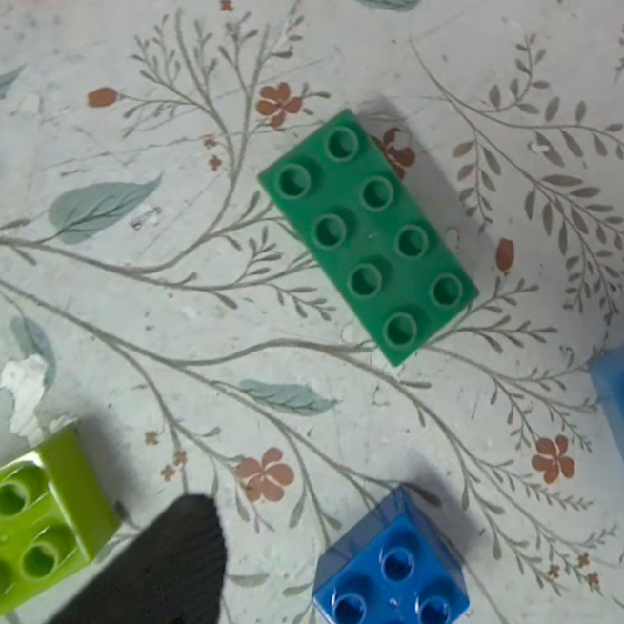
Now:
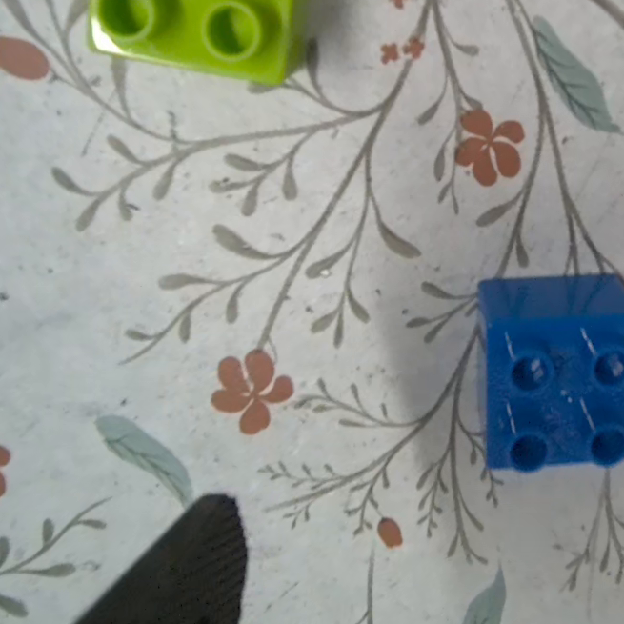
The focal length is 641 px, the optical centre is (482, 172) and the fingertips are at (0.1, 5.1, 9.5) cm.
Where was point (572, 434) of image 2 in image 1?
[415, 623]
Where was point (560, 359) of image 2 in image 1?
[367, 583]
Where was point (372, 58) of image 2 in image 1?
[159, 484]
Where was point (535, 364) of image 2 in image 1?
[349, 600]
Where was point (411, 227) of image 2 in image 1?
[251, 563]
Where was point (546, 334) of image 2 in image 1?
[350, 575]
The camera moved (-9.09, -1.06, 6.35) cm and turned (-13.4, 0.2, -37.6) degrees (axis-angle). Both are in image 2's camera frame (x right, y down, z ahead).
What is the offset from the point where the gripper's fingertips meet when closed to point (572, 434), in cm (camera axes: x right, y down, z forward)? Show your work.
Same point in image 1: (415, 623)
Lens distortion: small
Corrected for the turn = (415, 623) rotated by (13.4, -0.2, 37.6) degrees = (231, 321)
Parallax in x = 231 - 572 = -341 px
Pixels from centre = 231 - 482 = -251 px
Depth = (focal length * move right - pixels from centre * move ahead) / parallax = (641 * (-9.09) - (-251) * 6.35) / (-341) = (-5826.69 - (-1593.85)) / (-341) = -4232.84 / (-341) = 12.4 cm
Right of the camera ~ 1.7 cm
Down from the camera ~ 4.7 cm
From the fingertips = (right, down, depth) - fingertips = (1.7, 4.7, 12.4) - (0.1, 5.1, 9.5) = (1.6, -0.4, 2.9) cm
Is that point where the fingertips would close? no
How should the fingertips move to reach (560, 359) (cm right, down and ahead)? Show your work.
Same point in image 1: (367, 583)
Lens distortion: small
Corrected for the turn = (367, 583) rotated by (13.4, -0.2, 37.6) degrees = (214, 269)
Parallax in x = 214 - 560 = -346 px
Pixels from centre = 214 - 482 = -268 px
Depth = (focal length * move right - pixels from centre * move ahead) / parallax = (641 * (-9.09) - (-268) * 6.35) / (-346) = (-5826.69 - (-1701.8)) / (-346) = -4124.89 / (-346) = 11.9 cm
Right of the camera ~ 1.5 cm
Down from the camera ~ 3.2 cm
From the fingertips = (right, down, depth) - fingertips = (1.5, 3.2, 11.9) - (0.1, 5.1, 9.5) = (1.4, -1.9, 2.4) cm
Is that point where the fingertips would close? no
